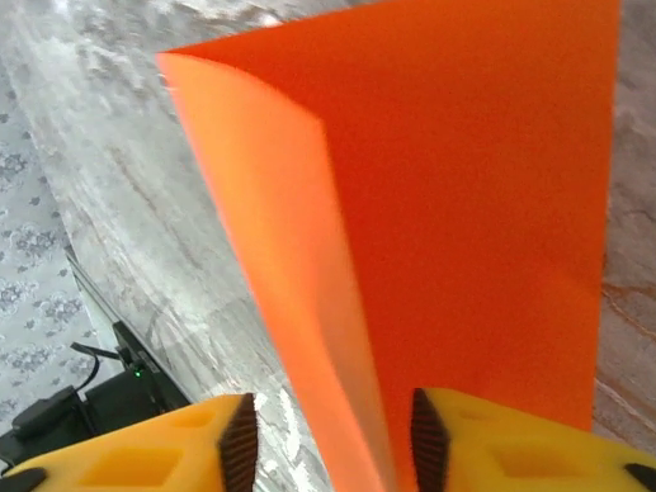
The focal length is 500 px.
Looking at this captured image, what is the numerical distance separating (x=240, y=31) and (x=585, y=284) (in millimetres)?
131

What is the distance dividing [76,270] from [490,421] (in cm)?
73.2

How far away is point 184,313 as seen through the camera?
35.2 centimetres

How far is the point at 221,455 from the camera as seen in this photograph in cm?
7.3

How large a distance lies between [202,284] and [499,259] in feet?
0.72

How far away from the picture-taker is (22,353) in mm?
729

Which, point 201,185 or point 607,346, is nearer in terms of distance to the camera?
point 607,346

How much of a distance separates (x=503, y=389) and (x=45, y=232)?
0.72 meters

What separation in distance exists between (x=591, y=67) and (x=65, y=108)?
1.341 feet

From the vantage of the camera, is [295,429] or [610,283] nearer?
[610,283]

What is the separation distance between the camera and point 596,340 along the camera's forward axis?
4.21 inches

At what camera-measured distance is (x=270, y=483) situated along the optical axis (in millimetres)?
348

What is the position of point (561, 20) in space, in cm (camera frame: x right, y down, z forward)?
(4.1, -3.9, 8.4)

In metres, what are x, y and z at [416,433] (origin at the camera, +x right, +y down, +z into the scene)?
(0.017, 0.037, 0.098)

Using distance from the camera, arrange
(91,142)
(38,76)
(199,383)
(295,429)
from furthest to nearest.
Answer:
(38,76)
(199,383)
(91,142)
(295,429)

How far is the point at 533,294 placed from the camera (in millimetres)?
109

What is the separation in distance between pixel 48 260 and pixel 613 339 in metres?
0.76

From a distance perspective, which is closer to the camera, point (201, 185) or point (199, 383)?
point (201, 185)

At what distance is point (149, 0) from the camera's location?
20.7 cm

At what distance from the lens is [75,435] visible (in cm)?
45.5

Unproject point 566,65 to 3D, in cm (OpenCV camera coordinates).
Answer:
(4.3, -3.2, 8.7)

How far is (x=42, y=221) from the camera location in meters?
0.68

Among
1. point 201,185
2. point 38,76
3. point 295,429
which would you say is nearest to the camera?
point 201,185
